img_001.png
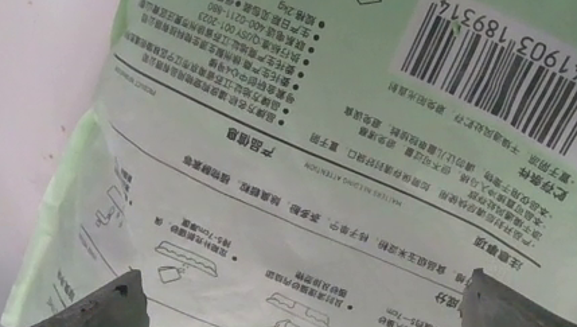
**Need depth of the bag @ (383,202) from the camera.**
0.206 meters

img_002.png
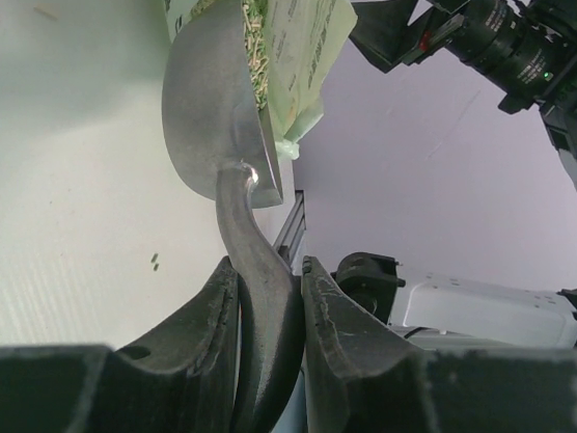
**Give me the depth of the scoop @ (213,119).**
0.161 meters

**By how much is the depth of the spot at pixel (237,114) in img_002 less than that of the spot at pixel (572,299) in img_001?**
0.026 meters

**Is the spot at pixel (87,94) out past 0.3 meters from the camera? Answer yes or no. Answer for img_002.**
no

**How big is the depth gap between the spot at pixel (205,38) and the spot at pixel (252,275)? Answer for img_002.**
0.037 meters

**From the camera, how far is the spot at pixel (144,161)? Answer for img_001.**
0.225 meters

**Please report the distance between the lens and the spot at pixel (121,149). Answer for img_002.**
0.241 meters

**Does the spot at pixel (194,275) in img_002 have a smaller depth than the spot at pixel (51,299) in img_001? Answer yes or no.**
no

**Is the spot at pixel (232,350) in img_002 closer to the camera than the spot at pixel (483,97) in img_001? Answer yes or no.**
yes

